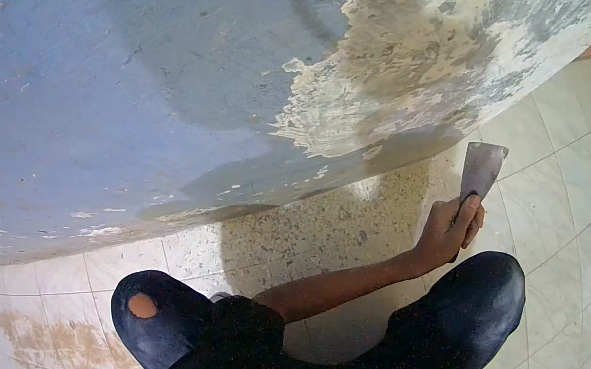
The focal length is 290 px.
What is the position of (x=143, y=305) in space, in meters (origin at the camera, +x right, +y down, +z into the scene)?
(-0.167, 0.138, 0.270)

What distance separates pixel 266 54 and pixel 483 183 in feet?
0.967

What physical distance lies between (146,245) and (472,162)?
0.758 metres

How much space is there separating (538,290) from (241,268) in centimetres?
88.9

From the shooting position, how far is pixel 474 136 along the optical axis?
713 mm

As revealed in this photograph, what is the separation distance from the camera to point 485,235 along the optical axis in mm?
670

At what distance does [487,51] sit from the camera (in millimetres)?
166

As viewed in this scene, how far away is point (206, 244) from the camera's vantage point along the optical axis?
2.263 ft

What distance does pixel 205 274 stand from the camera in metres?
0.680

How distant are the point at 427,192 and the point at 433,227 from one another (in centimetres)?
37.8

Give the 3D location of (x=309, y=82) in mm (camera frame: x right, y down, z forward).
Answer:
(8, -60, 163)

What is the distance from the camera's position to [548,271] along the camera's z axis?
0.632 m

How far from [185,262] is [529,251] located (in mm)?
979

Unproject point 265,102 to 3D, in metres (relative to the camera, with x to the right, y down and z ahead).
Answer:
(-0.019, -0.050, 0.173)

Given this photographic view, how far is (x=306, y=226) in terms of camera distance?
68.5 cm

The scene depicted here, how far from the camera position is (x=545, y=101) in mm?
719

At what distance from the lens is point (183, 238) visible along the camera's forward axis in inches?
27.53
